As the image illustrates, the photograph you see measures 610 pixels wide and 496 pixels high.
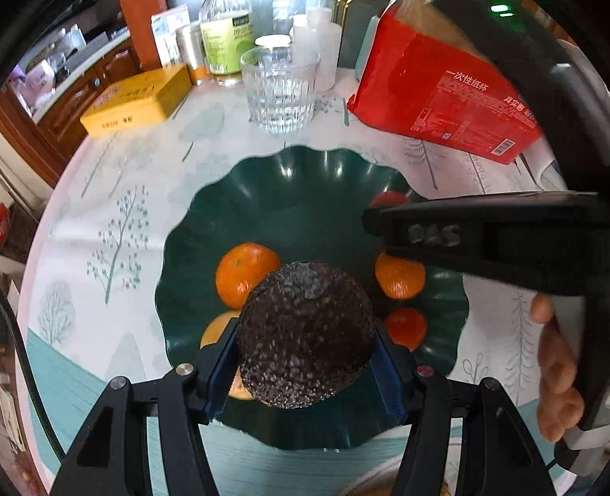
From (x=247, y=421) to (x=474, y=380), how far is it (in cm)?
20.0

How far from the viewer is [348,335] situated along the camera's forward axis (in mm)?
79

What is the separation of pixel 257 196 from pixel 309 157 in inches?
2.26

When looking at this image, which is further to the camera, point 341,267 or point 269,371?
point 341,267

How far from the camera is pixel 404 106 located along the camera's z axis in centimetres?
21.7

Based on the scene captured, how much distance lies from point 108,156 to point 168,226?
19.2 centimetres

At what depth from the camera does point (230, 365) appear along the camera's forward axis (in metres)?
0.084

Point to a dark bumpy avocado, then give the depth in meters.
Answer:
(305, 333), 0.076 meters

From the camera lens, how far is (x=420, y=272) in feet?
0.520

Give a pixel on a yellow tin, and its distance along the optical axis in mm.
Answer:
(138, 100), 220 mm

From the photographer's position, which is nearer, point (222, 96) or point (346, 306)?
point (346, 306)

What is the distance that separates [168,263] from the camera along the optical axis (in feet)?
0.534

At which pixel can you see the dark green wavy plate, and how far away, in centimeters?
(303,192), 20.6 centimeters

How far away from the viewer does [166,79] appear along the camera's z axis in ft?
0.780

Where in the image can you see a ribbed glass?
[280,94]

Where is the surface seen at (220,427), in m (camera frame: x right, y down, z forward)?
(-0.065, 0.137, 0.139)

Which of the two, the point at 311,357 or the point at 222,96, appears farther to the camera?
the point at 222,96

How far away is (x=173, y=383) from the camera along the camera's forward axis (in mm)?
60

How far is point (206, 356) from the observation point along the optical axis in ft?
0.260

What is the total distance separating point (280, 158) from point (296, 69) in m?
0.094

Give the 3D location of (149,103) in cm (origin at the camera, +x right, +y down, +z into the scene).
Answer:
(-20.5, -19.6, 22.9)
